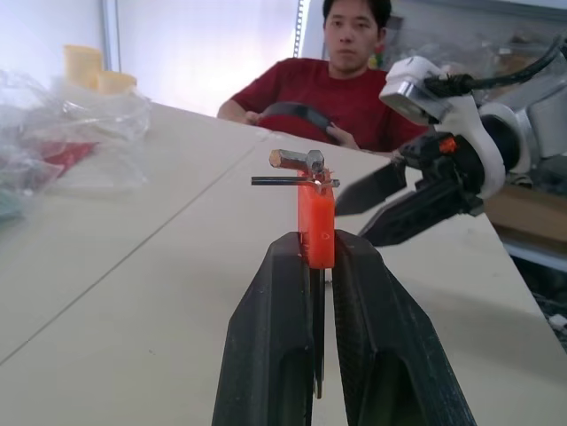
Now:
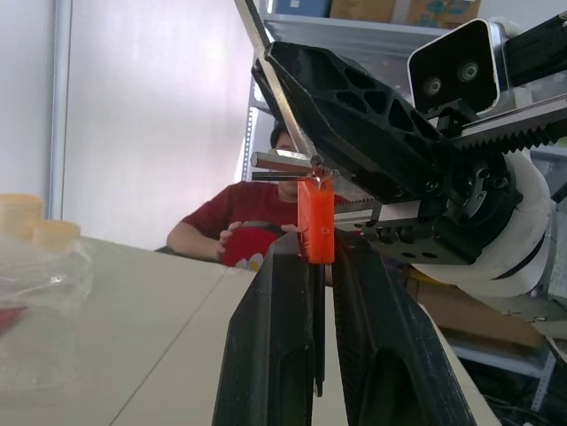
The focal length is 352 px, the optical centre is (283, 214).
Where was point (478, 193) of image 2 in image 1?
moved
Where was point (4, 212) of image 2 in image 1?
[71, 61]
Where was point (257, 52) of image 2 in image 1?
out of view
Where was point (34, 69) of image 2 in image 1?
out of view
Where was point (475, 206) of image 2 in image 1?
moved
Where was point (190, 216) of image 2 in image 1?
[238, 93]
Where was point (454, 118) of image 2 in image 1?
moved
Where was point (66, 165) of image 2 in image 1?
[119, 38]
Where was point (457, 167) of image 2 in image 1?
moved
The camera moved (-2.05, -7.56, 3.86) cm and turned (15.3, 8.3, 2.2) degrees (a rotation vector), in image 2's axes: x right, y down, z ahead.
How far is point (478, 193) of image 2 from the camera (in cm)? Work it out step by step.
In image 1: it moved, so can't triangulate
Depth ≈ 13.5 cm
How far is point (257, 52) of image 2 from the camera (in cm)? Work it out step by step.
In image 1: out of view, so can't triangulate
Depth ≈ 9.1 cm
